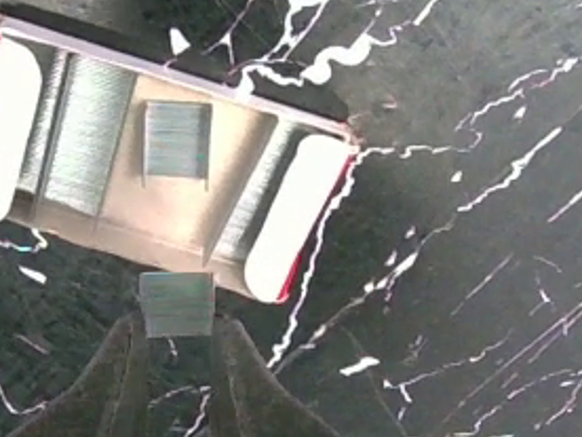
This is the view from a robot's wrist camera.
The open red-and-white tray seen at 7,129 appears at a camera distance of 0.146 meters.
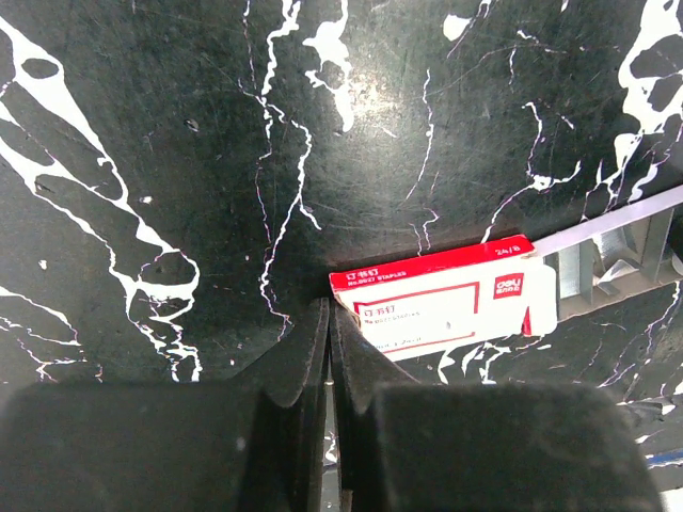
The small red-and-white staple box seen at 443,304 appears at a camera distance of 0.141 meters.
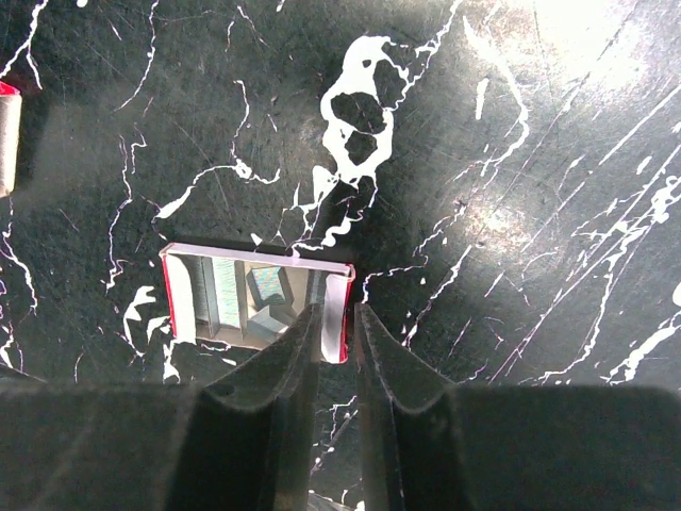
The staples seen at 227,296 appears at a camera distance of 0.158 meters.
